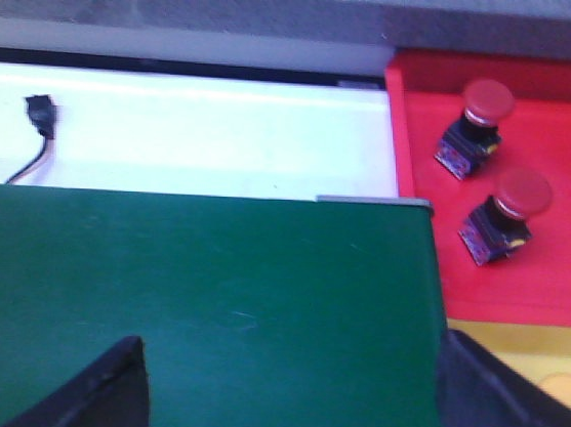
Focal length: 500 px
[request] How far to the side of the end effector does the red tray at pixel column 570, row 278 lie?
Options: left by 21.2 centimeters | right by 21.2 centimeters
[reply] right by 21.2 centimeters
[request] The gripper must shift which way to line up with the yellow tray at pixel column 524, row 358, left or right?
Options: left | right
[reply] right
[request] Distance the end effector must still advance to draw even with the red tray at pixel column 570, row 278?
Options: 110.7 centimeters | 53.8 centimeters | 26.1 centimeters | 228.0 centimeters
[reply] 26.1 centimeters
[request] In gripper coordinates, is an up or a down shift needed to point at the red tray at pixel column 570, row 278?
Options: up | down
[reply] down
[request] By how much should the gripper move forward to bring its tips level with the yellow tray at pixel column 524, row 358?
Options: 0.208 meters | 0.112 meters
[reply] 0.208 meters
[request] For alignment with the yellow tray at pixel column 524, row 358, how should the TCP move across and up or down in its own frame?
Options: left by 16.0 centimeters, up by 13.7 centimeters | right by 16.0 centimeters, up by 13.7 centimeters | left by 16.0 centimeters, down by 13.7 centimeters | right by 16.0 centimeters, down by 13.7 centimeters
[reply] right by 16.0 centimeters, down by 13.7 centimeters
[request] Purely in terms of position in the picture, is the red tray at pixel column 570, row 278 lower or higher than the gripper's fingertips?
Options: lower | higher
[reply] higher
